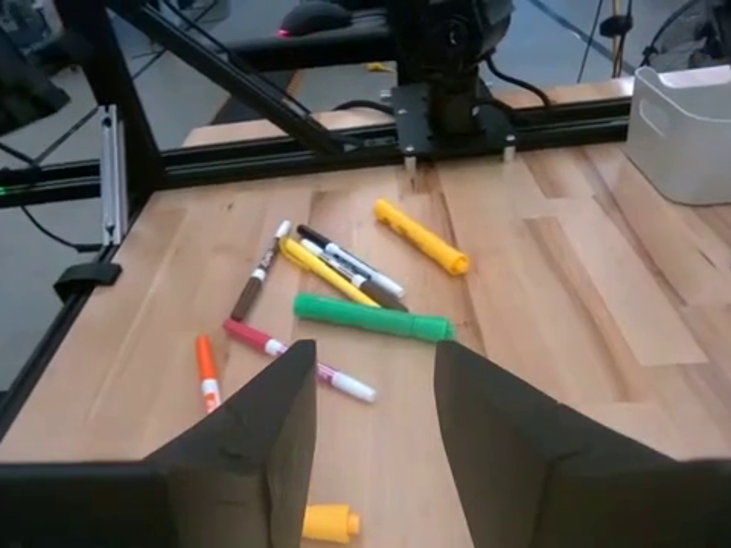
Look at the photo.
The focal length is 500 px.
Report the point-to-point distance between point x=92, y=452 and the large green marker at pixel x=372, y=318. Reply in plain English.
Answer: The large green marker at pixel x=372, y=318 lies at a distance from point x=92, y=452 of about 8.1 in.
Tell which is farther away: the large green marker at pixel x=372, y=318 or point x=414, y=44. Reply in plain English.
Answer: Between the large green marker at pixel x=372, y=318 and point x=414, y=44, the object deeper in the scene is point x=414, y=44.
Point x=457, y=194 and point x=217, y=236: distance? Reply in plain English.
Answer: Going straight from point x=457, y=194 to point x=217, y=236 covers 9.7 in.
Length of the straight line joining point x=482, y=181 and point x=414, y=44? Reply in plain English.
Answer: In the real scene, point x=482, y=181 and point x=414, y=44 are separated by 6.1 in, point to point.
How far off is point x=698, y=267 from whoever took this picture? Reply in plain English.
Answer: Looking through the camera, point x=698, y=267 is about 15.4 in away.
